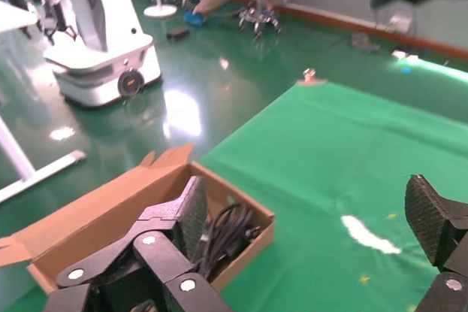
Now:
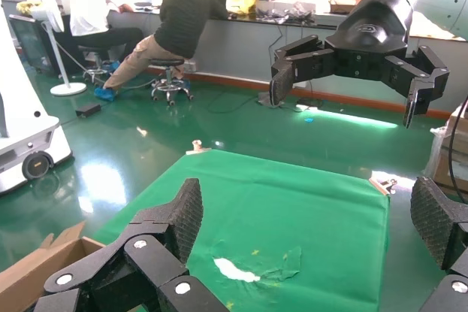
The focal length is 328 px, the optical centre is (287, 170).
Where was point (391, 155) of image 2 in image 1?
out of view
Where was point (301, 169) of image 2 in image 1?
[441, 121]
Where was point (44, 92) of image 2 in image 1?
[140, 11]
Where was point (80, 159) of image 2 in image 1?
[167, 83]
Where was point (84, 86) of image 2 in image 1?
[174, 10]
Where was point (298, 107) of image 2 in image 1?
[395, 55]
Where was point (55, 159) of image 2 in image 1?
[146, 80]
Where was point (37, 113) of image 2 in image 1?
[133, 30]
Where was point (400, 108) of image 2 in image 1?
out of view
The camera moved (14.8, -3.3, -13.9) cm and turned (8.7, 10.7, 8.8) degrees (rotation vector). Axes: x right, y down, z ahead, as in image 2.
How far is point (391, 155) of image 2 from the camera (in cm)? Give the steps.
Match in image 1: out of view, so can't triangulate
Estimated depth ≈ 249.3 cm
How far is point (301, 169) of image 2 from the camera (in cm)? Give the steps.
Match in image 1: (441, 121)
Lens distortion: small
With the camera's turn undone = (441, 121) rotated by (-8.7, -10.7, -8.8) degrees = (365, 156)
Disparity in x = 365 − 301 = 64 px
Pixels from centre = 365 − 287 = 78 px
Depth = (focal length × move right − pixels from centre × move ahead) / disparity = (328 × 14.8 − 78 × (-13.9)) / 64 = (4854.4 − (-1084.2)) / 64 = 5938.6 / 64 = 92.8 cm
